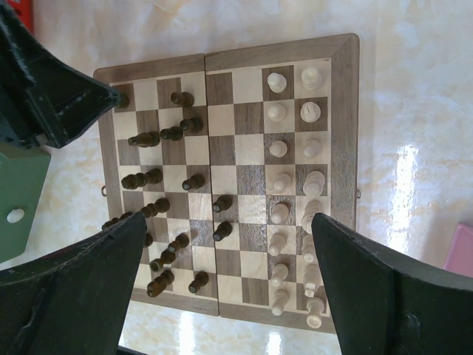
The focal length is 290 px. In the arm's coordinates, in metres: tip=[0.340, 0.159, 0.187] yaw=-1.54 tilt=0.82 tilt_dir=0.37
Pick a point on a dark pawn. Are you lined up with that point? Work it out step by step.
Dark pawn: at (158, 285)
Spot straight below the gripper: (276, 186)
Error right in the image ≈ -0.128 m
Error up in the image ≈ -0.116 m
Image right, in the arm's axes = (cos(yaw), sin(yaw)) = (cos(-1.54), sin(-1.54)) = (0.031, -1.000)
Image up, in the arm's axes = (-sin(yaw), cos(yaw)) = (1.000, 0.031)
Move = error right × image right + error up × image up = -0.128 × (0.031, -1.000) + (-0.116) × (1.000, 0.031) = (-0.120, 0.124) m
Goal = tip + move = (0.340, 0.159) + (-0.120, 0.124) = (0.220, 0.283) m
Length of the move = √((-0.120)² + 0.124²) = 0.173 m
Lined up (within 0.02 m)? 0.173 ≥ 0.02, so no
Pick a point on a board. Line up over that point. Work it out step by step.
Board: at (148, 83)
Spot straight below the gripper: (276, 186)
Error right in the image ≈ -0.145 m
Error up in the image ≈ 0.105 m
Image right, in the arm's axes = (cos(yaw), sin(yaw)) = (cos(-1.54), sin(-1.54)) = (0.031, -1.000)
Image up, in the arm's axes = (-sin(yaw), cos(yaw)) = (1.000, 0.031)
Move = error right × image right + error up × image up = -0.145 × (0.031, -1.000) + 0.105 × (1.000, 0.031) = (0.101, 0.148) m
Goal = tip + move = (0.340, 0.159) + (0.101, 0.148) = (0.441, 0.307) m
Length of the move = √(0.101² + 0.148²) = 0.179 m
Lined up before the move (within 0.02 m)? 0.179 ≥ 0.02, so no
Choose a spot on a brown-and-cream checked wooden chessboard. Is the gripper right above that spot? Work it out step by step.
Brown-and-cream checked wooden chessboard: at (227, 83)
Spot straight below the gripper: (276, 186)
Error right in the image ≈ -0.054 m
Error up in the image ≈ 0.100 m
Image right, in the arm's axes = (cos(yaw), sin(yaw)) = (cos(-1.54), sin(-1.54)) = (0.031, -1.000)
Image up, in the arm's axes = (-sin(yaw), cos(yaw)) = (1.000, 0.031)
Move = error right × image right + error up × image up = -0.054 × (0.031, -1.000) + 0.100 × (1.000, 0.031) = (0.098, 0.057) m
Goal = tip + move = (0.340, 0.159) + (0.098, 0.057) = (0.438, 0.216) m
Length of the move = √(0.098² + 0.057²) = 0.113 m
Lined up (within 0.02 m)? 0.113 ≥ 0.02, so no
